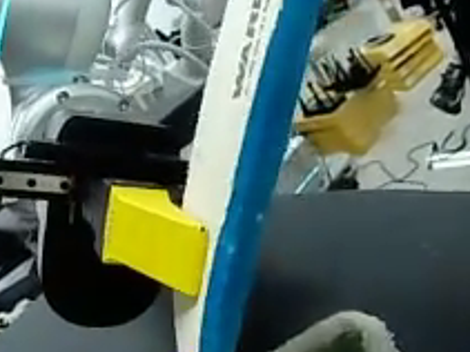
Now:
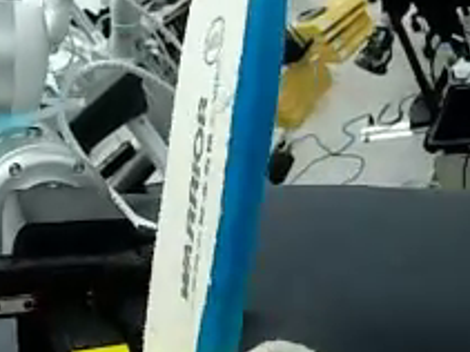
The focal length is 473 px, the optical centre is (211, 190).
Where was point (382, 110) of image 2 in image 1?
[446, 137]
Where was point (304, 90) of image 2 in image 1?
[370, 116]
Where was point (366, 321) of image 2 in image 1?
[407, 304]
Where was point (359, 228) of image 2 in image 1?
[407, 223]
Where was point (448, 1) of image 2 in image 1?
out of view
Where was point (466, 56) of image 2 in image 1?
out of view
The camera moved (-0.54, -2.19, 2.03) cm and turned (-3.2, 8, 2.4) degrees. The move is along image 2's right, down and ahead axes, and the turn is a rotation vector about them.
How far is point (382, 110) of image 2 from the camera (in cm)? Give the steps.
In image 1: (446, 137)
Lens distortion: too large to triangulate
Depth: about 192.3 cm
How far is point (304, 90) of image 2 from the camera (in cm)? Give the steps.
In image 1: (370, 116)
Lens distortion: too large to triangulate
Depth: about 227.4 cm
